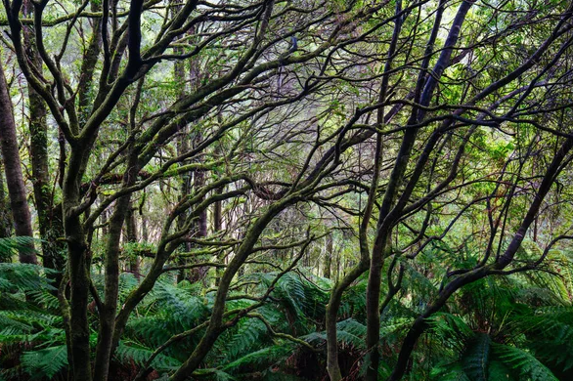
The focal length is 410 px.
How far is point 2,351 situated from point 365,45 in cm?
480

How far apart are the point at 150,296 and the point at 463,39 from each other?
411 centimetres

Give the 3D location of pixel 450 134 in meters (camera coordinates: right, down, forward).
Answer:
(1.04, -0.36, 2.57)

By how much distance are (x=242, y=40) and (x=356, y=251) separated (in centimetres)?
434

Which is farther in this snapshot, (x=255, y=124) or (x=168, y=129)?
(x=255, y=124)

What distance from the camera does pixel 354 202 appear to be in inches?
395

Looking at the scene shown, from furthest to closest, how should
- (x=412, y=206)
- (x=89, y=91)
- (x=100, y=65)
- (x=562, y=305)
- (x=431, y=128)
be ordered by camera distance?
(x=100, y=65) → (x=89, y=91) → (x=431, y=128) → (x=562, y=305) → (x=412, y=206)

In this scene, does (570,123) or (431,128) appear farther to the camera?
(431,128)

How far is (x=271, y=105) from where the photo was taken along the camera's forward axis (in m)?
2.67

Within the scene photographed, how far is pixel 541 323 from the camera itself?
2415mm

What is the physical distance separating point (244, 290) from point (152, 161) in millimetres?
2561

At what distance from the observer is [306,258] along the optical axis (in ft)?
29.6

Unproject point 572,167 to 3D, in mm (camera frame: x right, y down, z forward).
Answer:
(2469, -199, 3485)

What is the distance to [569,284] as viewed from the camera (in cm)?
355

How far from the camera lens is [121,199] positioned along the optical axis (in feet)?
9.59

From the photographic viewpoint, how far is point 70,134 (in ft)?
7.34

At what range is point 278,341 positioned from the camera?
3.53 m

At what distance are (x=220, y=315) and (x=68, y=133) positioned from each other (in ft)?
4.70

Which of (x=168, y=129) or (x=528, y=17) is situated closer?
(x=528, y=17)

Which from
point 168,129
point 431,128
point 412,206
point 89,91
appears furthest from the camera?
point 89,91

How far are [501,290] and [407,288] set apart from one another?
2.33 feet

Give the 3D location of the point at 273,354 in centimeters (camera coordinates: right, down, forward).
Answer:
(-10, 130, 322)

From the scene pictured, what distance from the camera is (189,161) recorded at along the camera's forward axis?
6.40 metres
